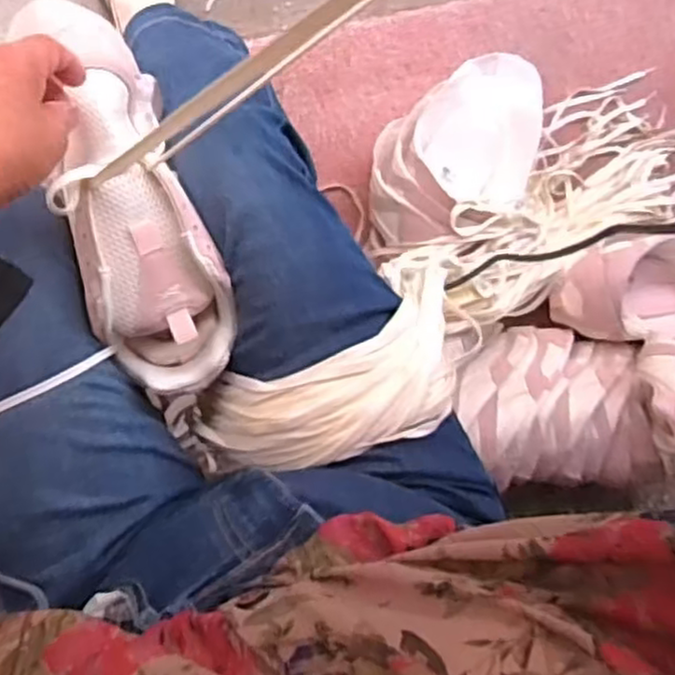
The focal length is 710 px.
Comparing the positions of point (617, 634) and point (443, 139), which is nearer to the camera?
point (617, 634)

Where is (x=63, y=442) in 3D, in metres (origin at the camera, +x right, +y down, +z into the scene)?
(-0.174, 0.066, 0.444)

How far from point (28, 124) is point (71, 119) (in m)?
0.063

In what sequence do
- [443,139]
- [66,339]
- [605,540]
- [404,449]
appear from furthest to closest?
[443,139], [404,449], [66,339], [605,540]

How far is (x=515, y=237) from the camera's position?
2.845 ft

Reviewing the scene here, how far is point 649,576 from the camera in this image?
0.279 meters

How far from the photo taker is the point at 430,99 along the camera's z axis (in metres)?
0.862

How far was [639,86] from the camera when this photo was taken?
101.5cm

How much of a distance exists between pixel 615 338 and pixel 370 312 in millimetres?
556

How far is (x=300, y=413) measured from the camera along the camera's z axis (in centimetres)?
47.5

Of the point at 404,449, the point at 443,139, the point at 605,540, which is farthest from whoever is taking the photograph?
the point at 443,139

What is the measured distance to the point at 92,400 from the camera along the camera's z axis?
1.503 ft

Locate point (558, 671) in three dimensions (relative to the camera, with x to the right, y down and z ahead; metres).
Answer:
(0.070, 0.107, 0.238)

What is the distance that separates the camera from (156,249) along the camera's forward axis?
1.496 ft

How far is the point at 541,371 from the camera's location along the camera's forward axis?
0.904 m

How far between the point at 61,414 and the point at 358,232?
555 millimetres

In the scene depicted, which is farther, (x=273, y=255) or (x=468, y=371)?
(x=468, y=371)

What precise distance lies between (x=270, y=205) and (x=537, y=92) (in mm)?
543

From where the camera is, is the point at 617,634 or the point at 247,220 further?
the point at 247,220

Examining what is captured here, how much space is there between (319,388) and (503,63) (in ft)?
2.007

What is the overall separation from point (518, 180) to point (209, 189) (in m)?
0.507

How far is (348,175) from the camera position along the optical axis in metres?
0.939

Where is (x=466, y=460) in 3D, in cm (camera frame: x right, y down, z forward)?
(9.1, 8.7, 52.2)
